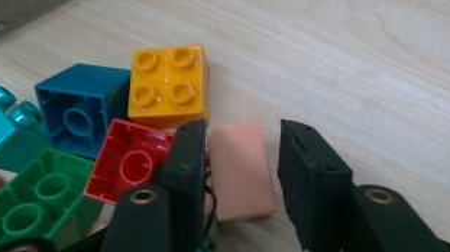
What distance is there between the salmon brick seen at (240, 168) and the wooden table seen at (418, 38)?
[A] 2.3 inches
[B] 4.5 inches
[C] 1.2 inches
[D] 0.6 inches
B
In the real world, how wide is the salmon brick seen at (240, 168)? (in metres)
0.016 metres
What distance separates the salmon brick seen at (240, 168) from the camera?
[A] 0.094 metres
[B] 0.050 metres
A
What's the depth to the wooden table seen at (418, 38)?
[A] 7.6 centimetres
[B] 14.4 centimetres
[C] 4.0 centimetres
B
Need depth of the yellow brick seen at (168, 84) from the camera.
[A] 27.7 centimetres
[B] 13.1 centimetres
B
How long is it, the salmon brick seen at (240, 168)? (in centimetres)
2.8 centimetres
